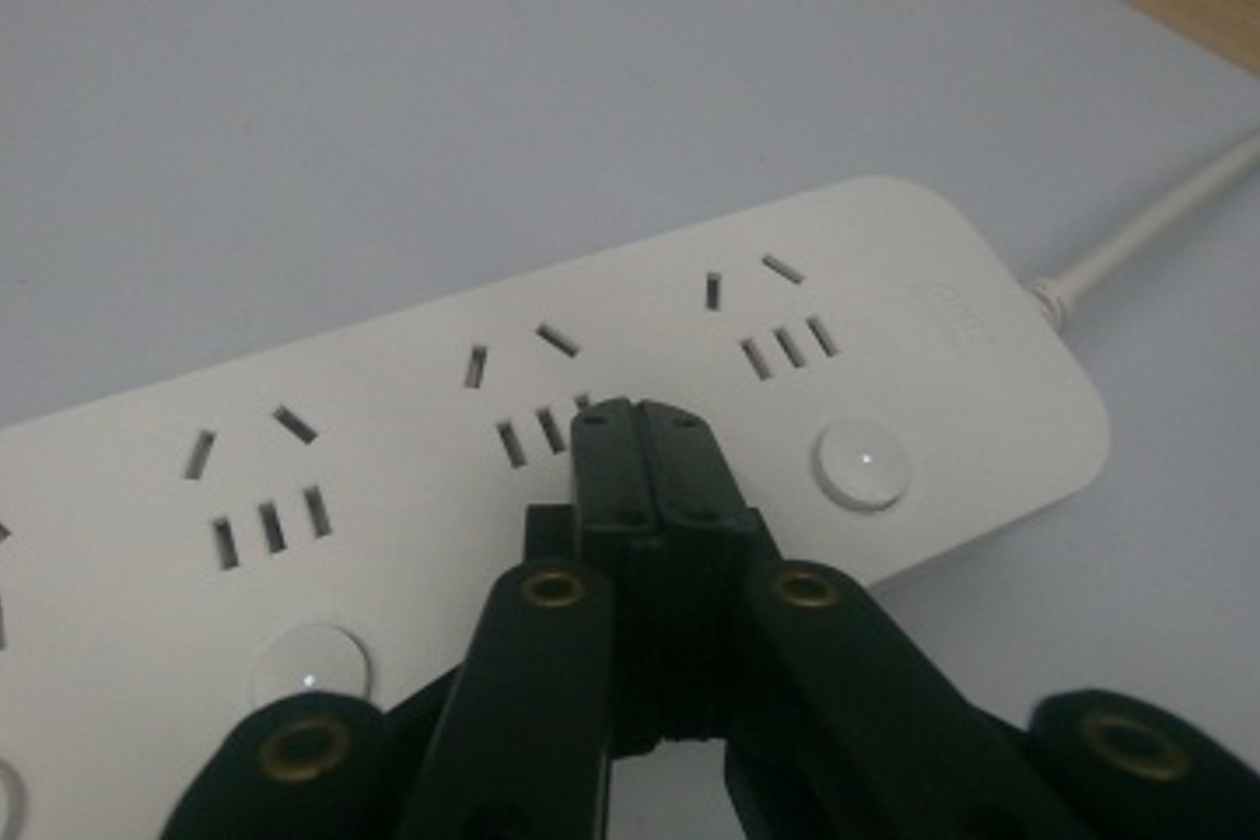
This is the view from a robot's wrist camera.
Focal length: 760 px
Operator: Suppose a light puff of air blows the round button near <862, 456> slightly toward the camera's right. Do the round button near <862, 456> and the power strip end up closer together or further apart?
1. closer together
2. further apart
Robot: 2
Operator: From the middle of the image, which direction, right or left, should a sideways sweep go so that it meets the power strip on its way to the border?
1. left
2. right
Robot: 1
